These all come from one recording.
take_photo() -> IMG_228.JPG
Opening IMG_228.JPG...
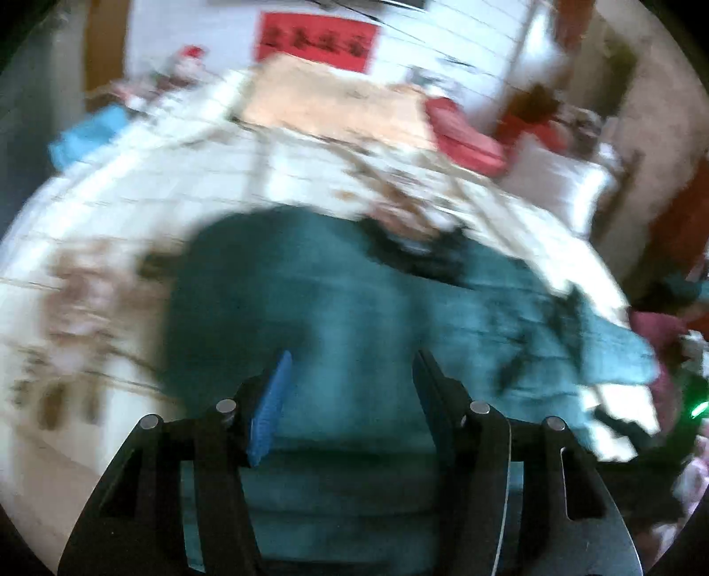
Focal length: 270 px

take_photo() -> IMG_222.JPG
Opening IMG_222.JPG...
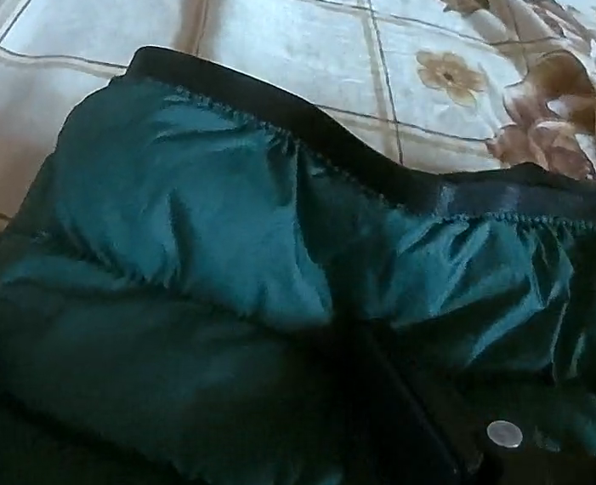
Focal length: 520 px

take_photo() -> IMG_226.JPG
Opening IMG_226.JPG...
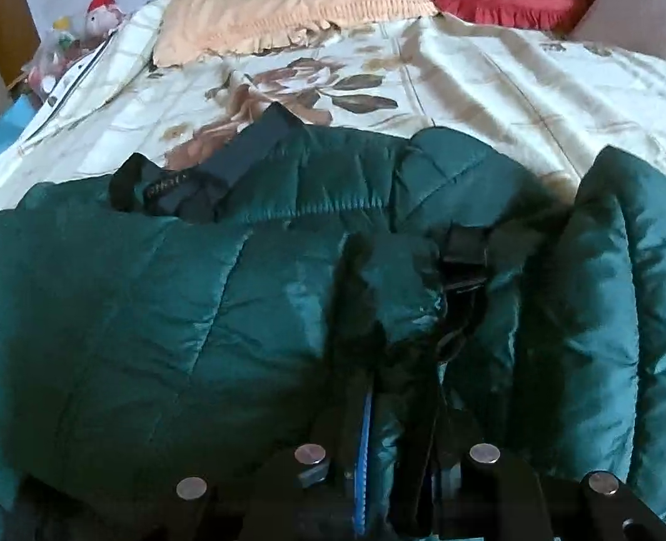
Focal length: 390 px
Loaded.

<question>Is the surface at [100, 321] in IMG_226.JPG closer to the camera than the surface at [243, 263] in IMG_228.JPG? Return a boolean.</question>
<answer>true</answer>
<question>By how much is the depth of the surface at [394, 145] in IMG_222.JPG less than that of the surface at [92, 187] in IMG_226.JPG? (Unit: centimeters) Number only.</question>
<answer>4</answer>
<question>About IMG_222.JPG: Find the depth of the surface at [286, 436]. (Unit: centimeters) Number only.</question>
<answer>10</answer>
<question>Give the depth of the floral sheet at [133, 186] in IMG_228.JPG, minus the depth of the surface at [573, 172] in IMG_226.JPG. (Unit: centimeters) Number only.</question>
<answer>13</answer>
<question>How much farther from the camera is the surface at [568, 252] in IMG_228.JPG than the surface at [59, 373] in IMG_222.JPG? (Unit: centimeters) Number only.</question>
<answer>45</answer>
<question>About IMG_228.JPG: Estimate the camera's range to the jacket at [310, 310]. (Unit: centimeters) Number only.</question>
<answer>24</answer>
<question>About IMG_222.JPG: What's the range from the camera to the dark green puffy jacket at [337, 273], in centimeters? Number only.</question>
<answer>12</answer>
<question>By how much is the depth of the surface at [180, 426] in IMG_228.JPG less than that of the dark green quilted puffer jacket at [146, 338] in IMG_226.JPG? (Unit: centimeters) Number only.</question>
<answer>7</answer>
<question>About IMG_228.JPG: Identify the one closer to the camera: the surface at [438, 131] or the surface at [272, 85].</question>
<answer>surface at [272, 85]</answer>
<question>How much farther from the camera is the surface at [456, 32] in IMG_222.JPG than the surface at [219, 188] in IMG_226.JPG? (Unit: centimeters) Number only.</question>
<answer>8</answer>
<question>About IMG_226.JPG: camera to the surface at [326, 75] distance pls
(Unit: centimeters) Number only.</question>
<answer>40</answer>
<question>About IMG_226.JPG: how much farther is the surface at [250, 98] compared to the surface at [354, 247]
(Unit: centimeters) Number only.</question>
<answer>20</answer>
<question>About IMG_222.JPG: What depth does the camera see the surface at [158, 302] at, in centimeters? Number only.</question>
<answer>11</answer>
